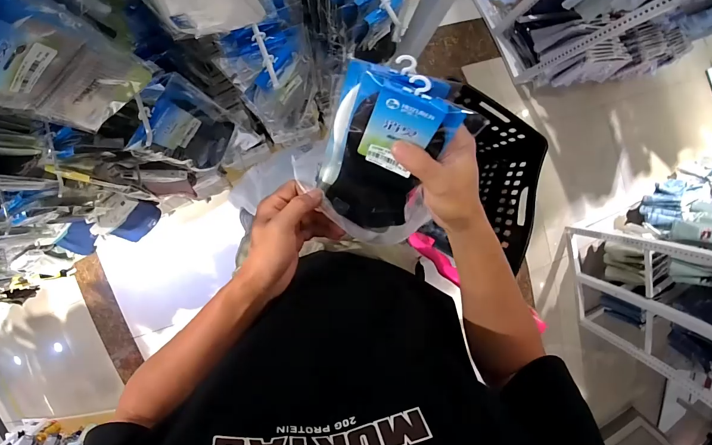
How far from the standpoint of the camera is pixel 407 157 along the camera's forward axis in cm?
31.3

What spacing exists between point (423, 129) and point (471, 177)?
0.079 meters

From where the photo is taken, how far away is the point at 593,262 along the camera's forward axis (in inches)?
67.47

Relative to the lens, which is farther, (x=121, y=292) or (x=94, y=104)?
(x=121, y=292)

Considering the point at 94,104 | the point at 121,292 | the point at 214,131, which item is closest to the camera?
the point at 94,104

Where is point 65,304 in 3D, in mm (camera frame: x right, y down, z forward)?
(-1590, 434, 1505)

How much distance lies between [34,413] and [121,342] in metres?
1.502

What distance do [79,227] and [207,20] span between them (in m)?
0.712

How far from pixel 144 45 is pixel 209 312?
32.1 centimetres

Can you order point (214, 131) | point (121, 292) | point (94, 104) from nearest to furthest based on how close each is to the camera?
point (94, 104) < point (214, 131) < point (121, 292)

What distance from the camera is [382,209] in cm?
41.9

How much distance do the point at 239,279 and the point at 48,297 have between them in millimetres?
1993

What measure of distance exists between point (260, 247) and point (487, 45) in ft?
5.742

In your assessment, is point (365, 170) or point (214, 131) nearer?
point (365, 170)

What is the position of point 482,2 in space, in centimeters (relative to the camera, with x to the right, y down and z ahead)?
(67.5, -110.0, 151.5)

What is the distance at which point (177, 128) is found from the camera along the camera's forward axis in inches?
16.90

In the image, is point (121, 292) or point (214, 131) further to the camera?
point (121, 292)

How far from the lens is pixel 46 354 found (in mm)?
1600

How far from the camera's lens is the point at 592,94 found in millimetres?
1575

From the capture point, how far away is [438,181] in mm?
322

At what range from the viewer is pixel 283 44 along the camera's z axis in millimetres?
366

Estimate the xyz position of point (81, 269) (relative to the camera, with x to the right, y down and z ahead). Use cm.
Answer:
(-151.1, 23.8, 159.3)

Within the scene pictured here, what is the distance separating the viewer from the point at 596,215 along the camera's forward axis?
5.442ft
